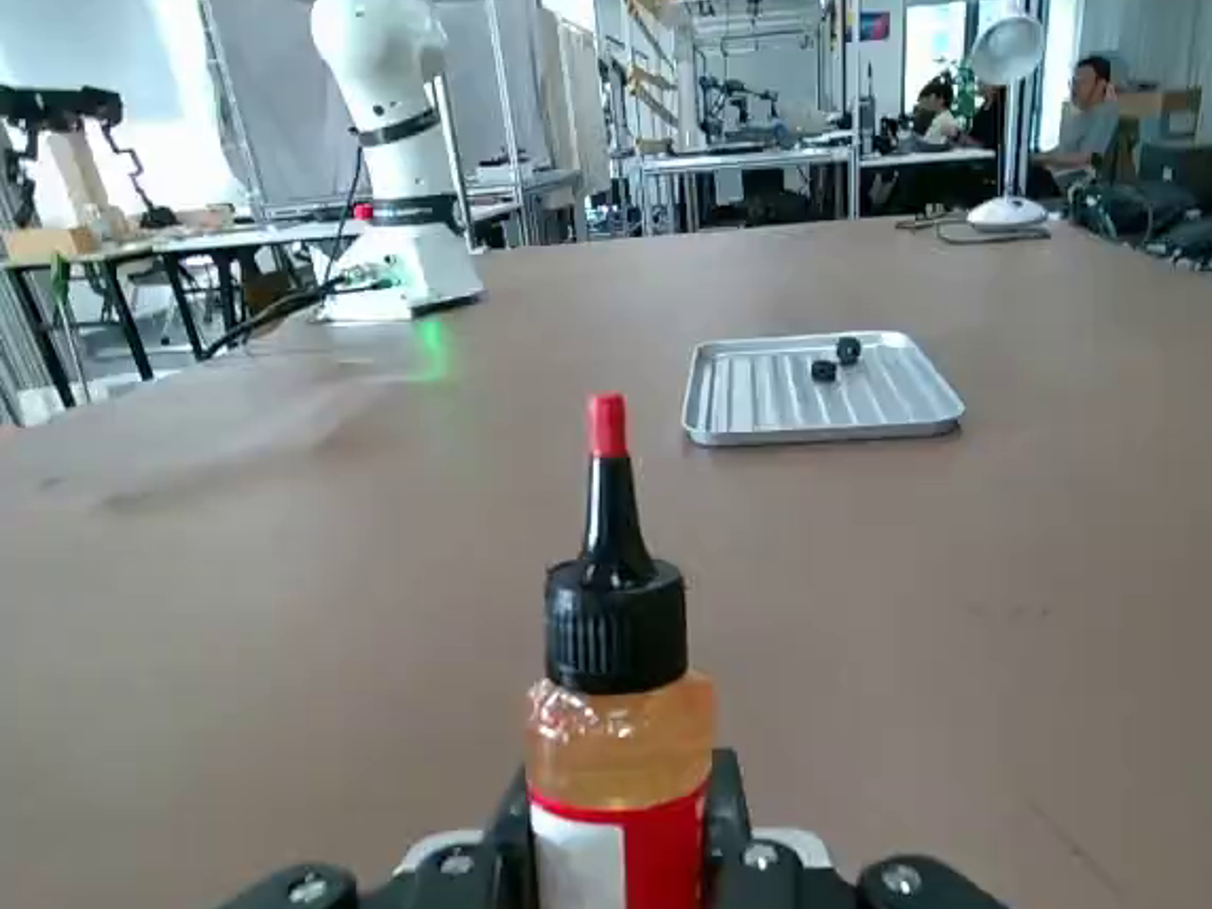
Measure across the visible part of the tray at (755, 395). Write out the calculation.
True size ≈ 20.0 cm
Edge pixels: (688, 393), (946, 381)
Apparent size = √((946 - 688)² + (393 - 381)²) = 258 px
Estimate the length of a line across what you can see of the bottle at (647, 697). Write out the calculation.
True size ≈ 2.7 cm
Edge pixels: (530, 697), (713, 697)
Apparent size = 713 - 530 = 183 px
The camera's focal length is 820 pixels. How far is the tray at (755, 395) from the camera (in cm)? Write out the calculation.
Depth = focal length × true size / apparent size = 820 × 20.0 / 258 = 63.6 cm
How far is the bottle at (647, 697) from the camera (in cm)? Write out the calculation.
Depth = focal length × true size / apparent size = 820 × 2.7 / 183 = 12.1 cm
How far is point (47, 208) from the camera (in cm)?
293.0
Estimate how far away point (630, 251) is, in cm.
156.6
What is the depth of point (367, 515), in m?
0.52
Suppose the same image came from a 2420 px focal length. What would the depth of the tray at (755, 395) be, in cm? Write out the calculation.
Depth = focal length × true size / apparent size = 2420 × 20.0 / 258 = 187.6 cm
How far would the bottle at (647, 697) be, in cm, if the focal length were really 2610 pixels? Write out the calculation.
Depth = focal length × true size / apparent size = 2610 × 2.7 / 183 = 38.5 cm
